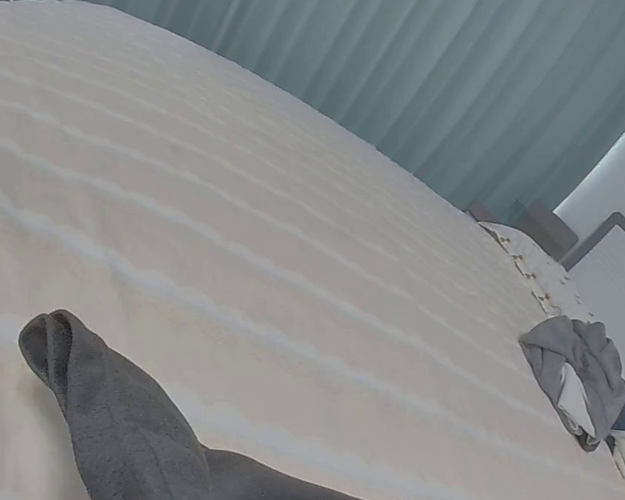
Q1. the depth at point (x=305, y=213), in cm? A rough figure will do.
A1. 46

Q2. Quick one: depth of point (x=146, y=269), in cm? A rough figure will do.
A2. 22

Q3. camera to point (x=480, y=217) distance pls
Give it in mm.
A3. 1896

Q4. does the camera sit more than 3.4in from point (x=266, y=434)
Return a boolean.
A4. true

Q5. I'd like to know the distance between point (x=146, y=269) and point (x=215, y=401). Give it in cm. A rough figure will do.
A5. 9

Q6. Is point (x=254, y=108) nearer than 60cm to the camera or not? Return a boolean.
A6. false

